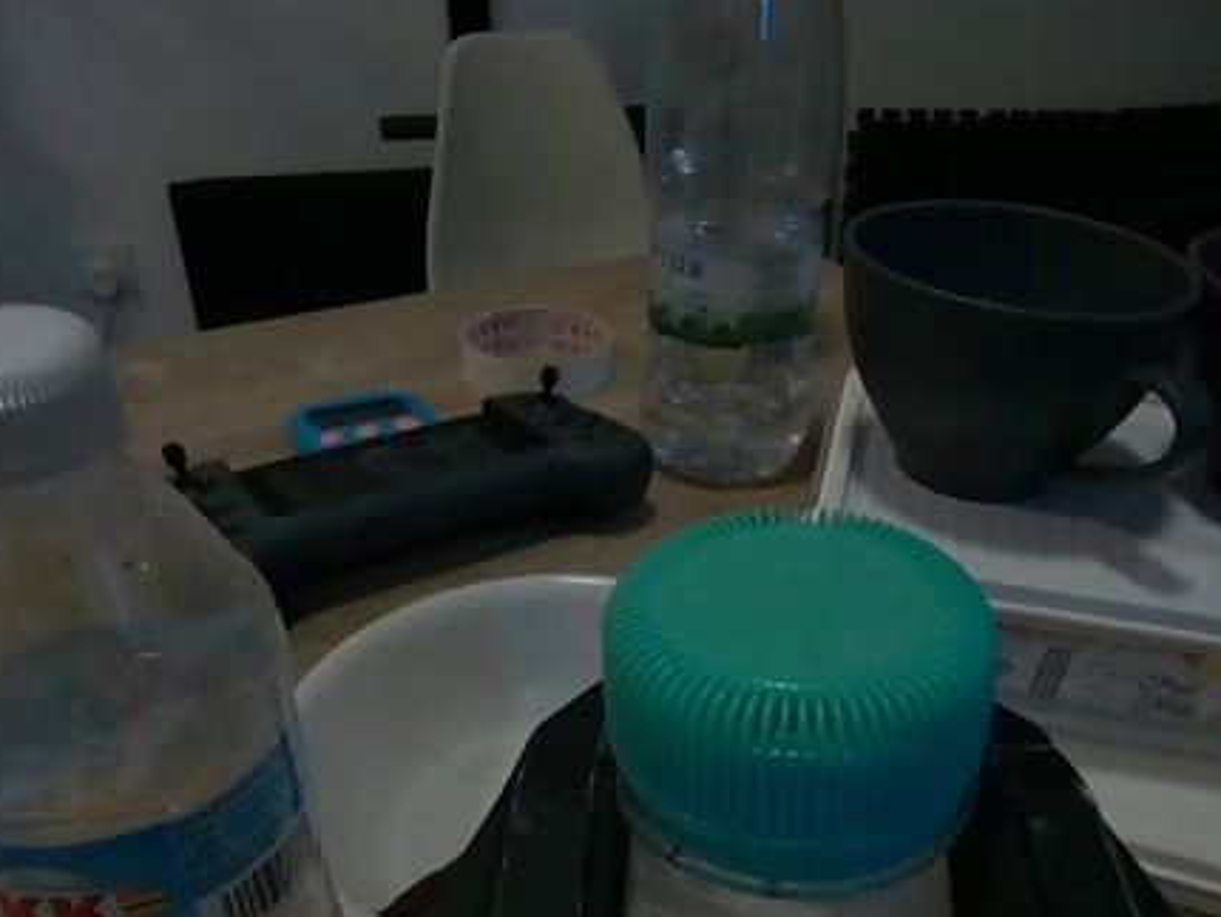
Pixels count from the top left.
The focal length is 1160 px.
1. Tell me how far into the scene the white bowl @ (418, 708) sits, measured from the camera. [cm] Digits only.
36
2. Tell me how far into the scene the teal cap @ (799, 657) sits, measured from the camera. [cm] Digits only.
7
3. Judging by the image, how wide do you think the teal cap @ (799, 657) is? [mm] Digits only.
25
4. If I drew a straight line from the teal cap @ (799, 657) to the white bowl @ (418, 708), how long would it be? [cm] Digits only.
30
